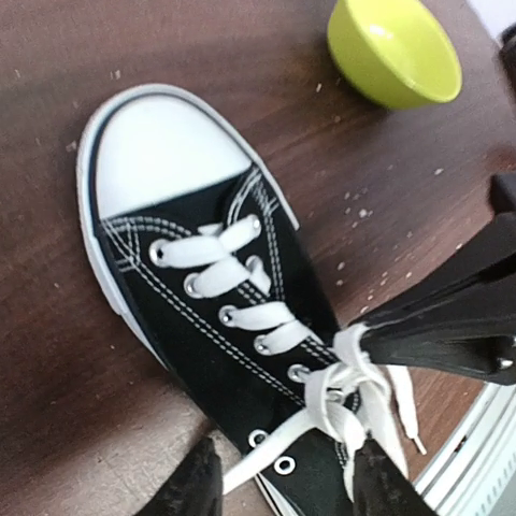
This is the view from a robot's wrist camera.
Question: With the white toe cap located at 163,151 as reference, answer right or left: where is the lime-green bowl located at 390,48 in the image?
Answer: right

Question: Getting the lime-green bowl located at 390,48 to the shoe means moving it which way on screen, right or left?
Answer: left

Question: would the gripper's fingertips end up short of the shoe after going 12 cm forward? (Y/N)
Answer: N

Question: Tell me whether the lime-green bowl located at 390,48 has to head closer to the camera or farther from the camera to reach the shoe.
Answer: closer

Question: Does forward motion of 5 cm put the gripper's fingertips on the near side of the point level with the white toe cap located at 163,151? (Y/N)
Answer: Y

